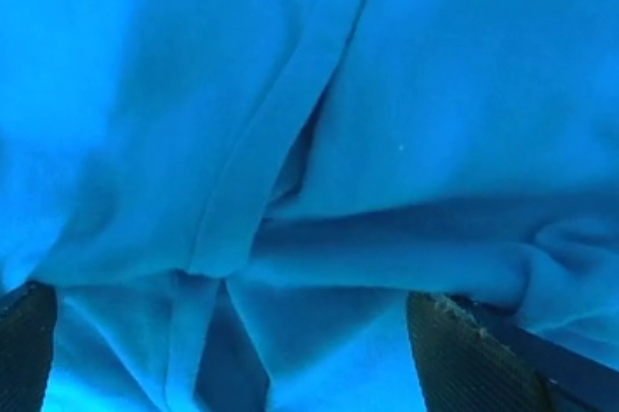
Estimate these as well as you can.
distance, fingertips to the blue cloth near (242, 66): 5.2 cm
